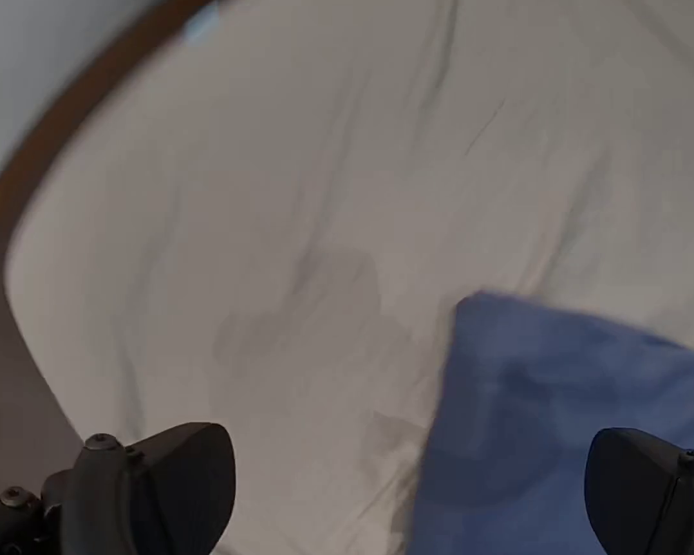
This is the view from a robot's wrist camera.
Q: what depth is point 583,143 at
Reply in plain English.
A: The depth is 0.232 m.
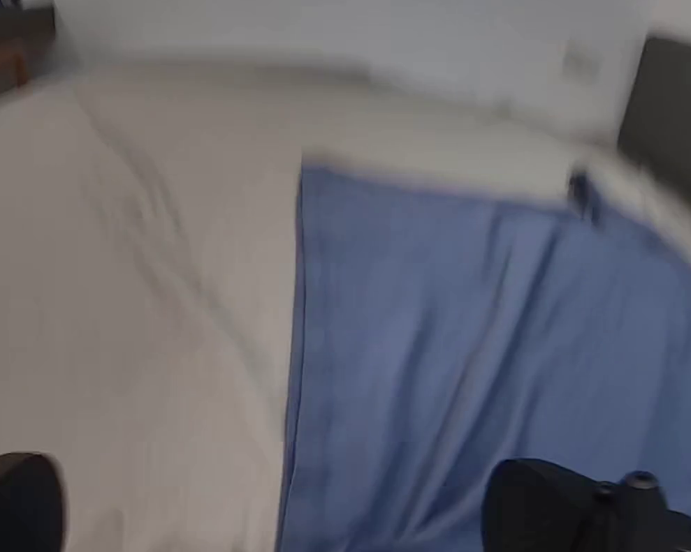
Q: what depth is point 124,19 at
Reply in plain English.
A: The depth is 1.095 m.
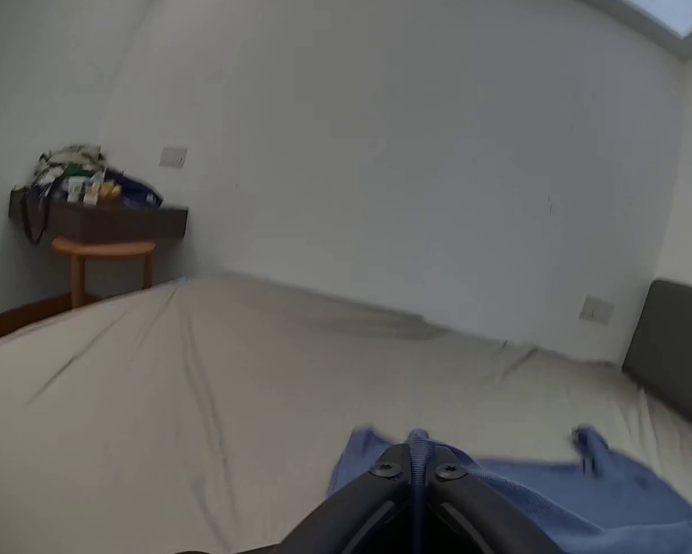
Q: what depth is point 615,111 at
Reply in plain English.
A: The depth is 1.026 m.
